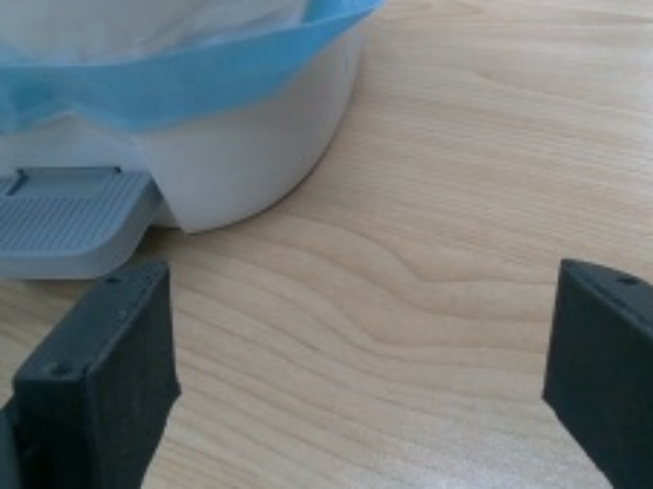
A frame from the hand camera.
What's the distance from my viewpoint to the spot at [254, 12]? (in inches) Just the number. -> 6.2
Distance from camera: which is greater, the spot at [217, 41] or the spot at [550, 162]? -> spot at [550, 162]
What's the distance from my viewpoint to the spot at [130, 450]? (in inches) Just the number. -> 3.1
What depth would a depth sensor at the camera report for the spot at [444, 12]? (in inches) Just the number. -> 11.6
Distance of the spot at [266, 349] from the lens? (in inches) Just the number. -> 7.1
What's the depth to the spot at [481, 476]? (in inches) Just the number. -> 5.7
